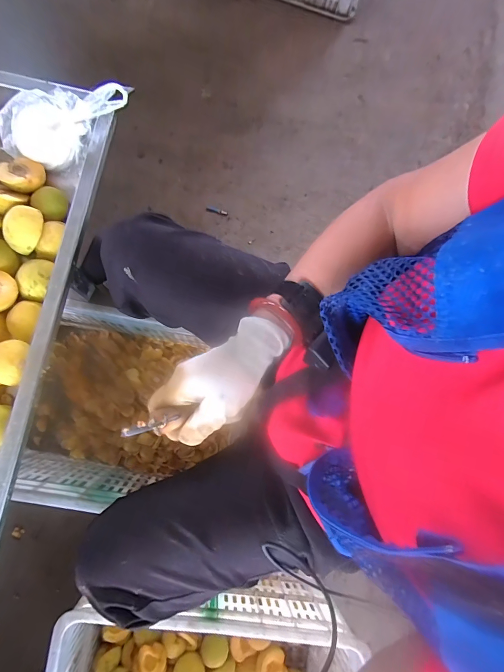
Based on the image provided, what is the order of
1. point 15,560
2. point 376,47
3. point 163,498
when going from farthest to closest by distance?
point 376,47 → point 15,560 → point 163,498

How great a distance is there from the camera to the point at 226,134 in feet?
3.47

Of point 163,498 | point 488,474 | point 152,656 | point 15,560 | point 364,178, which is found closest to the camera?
point 488,474

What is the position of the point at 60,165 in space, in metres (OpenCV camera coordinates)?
(-0.295, -0.260, 0.487)

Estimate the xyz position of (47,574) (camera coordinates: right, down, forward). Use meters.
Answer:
(-0.507, 0.590, 0.764)

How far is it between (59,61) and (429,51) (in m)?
1.36

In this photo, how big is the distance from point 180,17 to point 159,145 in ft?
2.01

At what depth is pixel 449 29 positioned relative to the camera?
1.15m

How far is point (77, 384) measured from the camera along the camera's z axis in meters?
0.79

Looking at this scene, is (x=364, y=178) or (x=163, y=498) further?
(x=364, y=178)

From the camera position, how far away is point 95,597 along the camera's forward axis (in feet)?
1.35

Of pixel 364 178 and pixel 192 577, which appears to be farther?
pixel 364 178

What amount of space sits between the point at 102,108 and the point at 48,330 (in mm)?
317

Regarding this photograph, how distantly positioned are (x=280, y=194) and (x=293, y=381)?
771 millimetres

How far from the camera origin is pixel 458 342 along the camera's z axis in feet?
0.69

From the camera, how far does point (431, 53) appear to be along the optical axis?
1.15 m

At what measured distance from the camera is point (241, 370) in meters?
0.30

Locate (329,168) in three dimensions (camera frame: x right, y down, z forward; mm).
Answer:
(233, -511, 1020)

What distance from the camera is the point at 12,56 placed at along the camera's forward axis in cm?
122.5

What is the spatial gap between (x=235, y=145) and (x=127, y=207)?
39.9 cm

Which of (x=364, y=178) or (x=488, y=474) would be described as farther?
(x=364, y=178)

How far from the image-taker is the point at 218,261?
0.43 metres

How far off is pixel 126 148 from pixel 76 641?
1.22 m
